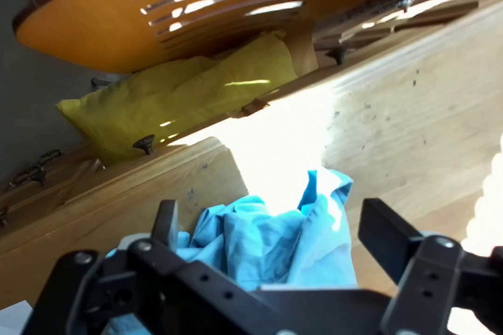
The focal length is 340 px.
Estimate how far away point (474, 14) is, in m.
0.338
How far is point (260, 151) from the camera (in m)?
0.359
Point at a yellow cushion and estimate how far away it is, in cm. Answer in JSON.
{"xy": [185, 91], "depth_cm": 58.9}
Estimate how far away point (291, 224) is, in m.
0.326
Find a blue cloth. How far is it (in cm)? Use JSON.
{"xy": [288, 248], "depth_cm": 31.5}
